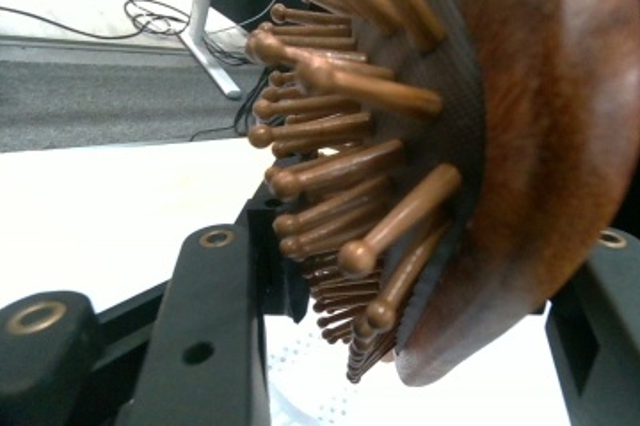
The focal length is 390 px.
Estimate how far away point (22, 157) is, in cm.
30.1
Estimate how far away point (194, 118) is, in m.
1.453
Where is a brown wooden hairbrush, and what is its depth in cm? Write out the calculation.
Position in the image: (472, 100)
Endpoints: (274, 192), (624, 192)
Span in the image = 624 − 274 = 350 px
True span ≈ 5.6 cm
Depth = focal length × true span / span in the image = 390 × 5.6 / 350 = 6.2 cm
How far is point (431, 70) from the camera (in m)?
0.067
